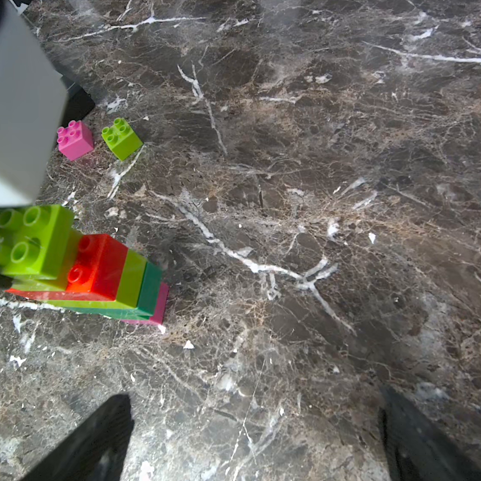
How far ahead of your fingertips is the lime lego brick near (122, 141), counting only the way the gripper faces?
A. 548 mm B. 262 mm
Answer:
B.
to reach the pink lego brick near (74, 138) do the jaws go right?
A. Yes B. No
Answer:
B.
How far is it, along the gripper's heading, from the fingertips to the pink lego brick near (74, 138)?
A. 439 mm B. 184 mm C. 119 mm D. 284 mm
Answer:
D.
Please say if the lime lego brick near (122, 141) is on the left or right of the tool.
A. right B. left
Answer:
B.
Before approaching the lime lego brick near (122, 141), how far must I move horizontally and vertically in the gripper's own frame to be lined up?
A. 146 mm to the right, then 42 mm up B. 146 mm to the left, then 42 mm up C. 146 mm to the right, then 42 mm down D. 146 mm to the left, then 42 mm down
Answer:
B.
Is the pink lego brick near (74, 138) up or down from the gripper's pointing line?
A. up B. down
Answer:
A.
